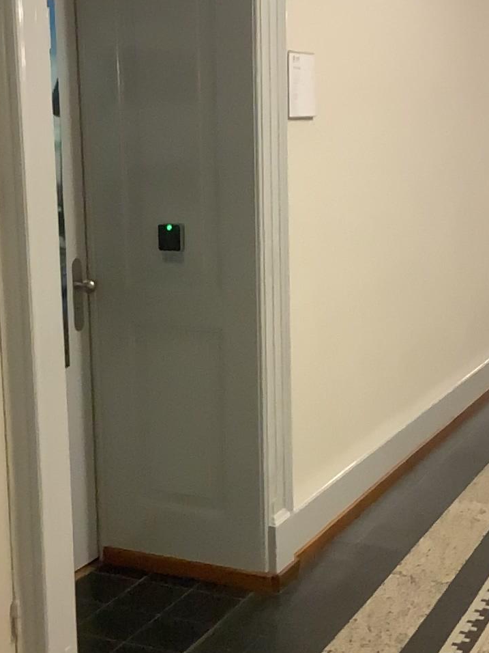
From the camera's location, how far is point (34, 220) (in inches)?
92.0

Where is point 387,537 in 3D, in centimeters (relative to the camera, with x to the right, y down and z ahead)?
(52, 77, 400)

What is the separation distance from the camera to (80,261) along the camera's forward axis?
12.3ft

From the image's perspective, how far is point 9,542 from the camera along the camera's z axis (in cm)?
243

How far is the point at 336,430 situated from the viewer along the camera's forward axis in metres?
4.17

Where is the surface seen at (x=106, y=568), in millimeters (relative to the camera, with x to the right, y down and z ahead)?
(-481, 841, 3801)

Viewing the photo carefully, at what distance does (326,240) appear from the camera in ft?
12.9

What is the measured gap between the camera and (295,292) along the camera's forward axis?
3.76 m

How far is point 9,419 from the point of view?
238 cm

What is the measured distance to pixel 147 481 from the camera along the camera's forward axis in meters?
3.75

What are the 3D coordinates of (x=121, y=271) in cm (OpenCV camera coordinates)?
(-41, -18, 364)

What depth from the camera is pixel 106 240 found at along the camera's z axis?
366cm
